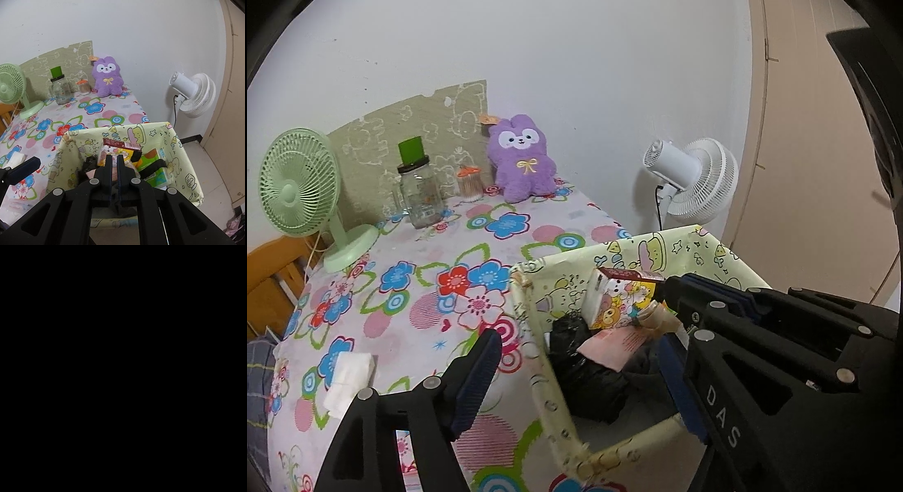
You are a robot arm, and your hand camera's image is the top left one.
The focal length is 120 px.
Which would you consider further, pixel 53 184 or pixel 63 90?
pixel 63 90

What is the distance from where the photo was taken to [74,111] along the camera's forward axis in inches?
17.71

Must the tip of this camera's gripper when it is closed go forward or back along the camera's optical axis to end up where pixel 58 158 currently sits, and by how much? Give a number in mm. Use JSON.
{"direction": "forward", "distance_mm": 23}

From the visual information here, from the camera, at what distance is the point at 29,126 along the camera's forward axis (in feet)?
1.289

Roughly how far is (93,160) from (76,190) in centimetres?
15.0

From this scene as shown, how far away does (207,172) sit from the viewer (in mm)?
872

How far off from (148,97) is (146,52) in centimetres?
29.6

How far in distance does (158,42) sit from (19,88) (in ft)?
2.493

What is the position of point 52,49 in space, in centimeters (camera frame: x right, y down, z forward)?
(-36.4, -40.6, 45.3)

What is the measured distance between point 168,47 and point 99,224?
79.9cm

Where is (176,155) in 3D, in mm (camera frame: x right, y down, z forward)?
(85, 50, 161)

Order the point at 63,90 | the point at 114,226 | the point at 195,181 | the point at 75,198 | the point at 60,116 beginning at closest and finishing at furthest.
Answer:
the point at 75,198, the point at 114,226, the point at 195,181, the point at 60,116, the point at 63,90

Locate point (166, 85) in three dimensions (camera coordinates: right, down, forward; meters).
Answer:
(0.295, -0.248, 0.720)

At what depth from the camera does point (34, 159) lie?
0.363ft

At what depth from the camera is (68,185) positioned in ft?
0.502

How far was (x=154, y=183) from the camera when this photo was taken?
16.7 cm

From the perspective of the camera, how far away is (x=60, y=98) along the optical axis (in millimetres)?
488

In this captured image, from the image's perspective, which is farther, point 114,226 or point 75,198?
point 114,226

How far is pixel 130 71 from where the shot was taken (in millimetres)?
629

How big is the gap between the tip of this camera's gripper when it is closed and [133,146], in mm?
80

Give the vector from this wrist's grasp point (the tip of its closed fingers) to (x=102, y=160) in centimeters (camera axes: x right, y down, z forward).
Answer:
(-2.7, 2.3, 6.9)

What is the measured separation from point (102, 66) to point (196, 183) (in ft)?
1.852

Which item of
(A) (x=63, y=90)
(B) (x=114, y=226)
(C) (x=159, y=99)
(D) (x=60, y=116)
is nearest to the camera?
(B) (x=114, y=226)

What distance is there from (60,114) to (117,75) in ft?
1.057

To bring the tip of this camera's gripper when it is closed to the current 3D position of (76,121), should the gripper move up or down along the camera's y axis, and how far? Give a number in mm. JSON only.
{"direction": "up", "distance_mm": 47}

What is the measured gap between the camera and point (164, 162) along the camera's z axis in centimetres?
19.0

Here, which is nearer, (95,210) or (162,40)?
(95,210)
